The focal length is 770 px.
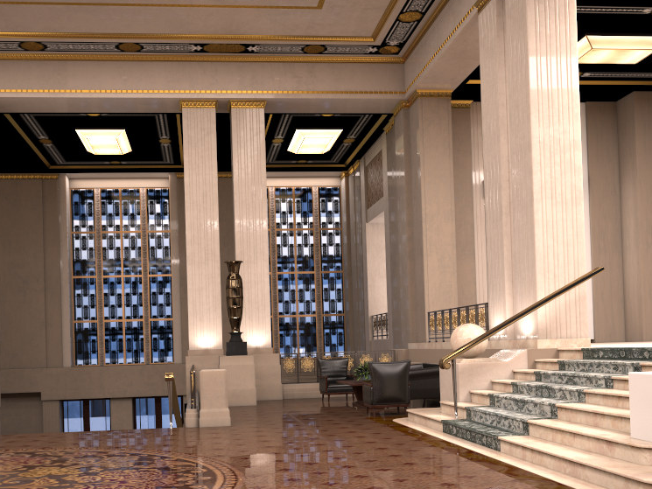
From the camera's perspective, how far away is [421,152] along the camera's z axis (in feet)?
54.1

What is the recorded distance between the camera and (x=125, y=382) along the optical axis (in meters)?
21.6

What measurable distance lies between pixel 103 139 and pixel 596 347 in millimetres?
13430

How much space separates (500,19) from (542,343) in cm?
490

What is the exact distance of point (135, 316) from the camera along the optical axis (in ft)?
75.2

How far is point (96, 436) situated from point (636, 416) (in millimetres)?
6678

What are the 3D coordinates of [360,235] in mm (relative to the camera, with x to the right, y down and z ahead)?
(971, -235, 22416)

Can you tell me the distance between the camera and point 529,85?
10784 millimetres

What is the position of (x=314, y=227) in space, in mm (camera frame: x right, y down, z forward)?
(-361, -528, 24148)

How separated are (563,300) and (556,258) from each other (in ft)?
1.86

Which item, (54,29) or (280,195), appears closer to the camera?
(54,29)

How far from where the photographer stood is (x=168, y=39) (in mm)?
15661

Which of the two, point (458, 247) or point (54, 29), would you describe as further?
point (458, 247)

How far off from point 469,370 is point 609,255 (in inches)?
348

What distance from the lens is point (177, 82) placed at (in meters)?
16.4

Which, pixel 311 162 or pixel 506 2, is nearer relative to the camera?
pixel 506 2

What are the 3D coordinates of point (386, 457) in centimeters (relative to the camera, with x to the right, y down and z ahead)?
(59, 205, 732)

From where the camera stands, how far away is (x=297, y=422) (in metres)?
11.0

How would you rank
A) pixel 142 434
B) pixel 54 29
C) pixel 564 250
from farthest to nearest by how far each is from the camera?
pixel 54 29 → pixel 564 250 → pixel 142 434

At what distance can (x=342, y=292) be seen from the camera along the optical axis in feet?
78.9

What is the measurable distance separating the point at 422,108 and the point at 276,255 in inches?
340

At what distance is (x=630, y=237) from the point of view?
17.4m

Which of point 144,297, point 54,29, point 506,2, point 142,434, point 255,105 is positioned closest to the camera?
point 142,434
